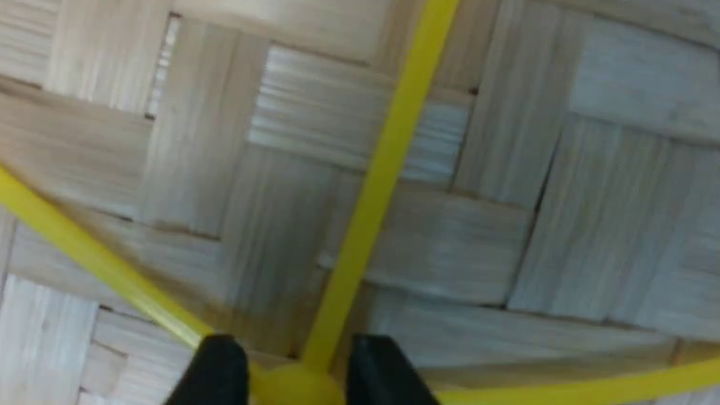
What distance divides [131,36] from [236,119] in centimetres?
2.2

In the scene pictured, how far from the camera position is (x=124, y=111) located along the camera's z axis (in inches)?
5.60

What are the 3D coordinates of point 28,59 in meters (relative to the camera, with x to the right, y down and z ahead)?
(-0.056, -0.024, 0.141)

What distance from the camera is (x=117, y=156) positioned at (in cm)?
14.4

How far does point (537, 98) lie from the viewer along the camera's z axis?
0.145m

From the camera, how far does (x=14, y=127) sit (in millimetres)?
144

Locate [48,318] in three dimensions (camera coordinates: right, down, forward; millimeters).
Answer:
(-57, 21, 152)

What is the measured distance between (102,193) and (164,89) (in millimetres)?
22

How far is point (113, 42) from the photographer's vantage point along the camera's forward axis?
0.457ft

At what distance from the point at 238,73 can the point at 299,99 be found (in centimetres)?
1.1

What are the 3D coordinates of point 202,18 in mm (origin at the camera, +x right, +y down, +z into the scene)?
(-26, -30, 139)

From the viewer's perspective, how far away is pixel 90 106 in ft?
0.467

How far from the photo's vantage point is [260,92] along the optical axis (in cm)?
14.3

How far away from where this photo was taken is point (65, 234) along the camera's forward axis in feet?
0.483

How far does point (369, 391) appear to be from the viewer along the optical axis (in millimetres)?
99
